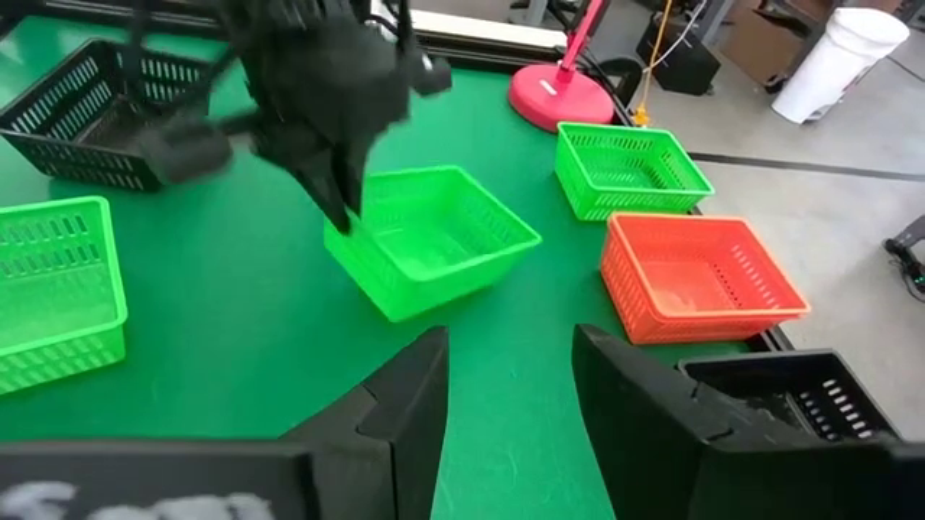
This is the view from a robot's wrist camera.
Does hugging the right side of the frame give less or more clearance from the black basket at (72, 123) than hugging the left side?
more
If this photo were printed as a transparency, would the orange-red basket at (695, 279) appear on the left or right when viewed face-down?
left
Should a person facing the camera turn right to look at the orange-red basket at (695, 279)?
no
